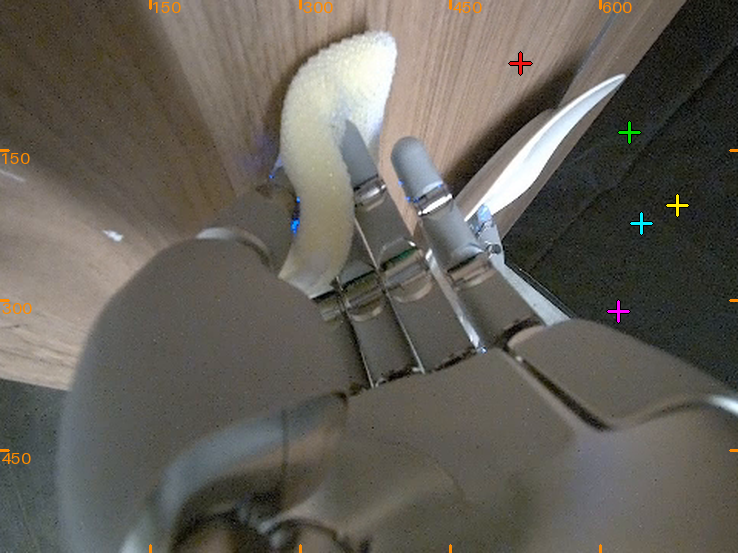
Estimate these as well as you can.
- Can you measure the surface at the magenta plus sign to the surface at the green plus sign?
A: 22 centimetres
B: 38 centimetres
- B: 38 centimetres
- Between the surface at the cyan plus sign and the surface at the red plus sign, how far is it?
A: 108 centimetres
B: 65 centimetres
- B: 65 centimetres
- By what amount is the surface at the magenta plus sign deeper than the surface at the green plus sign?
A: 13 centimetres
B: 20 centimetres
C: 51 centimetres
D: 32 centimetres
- B: 20 centimetres
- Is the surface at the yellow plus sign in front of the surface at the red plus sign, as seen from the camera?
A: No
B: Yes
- A: No
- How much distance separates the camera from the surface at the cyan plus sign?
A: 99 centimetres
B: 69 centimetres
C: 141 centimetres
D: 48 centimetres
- B: 69 centimetres
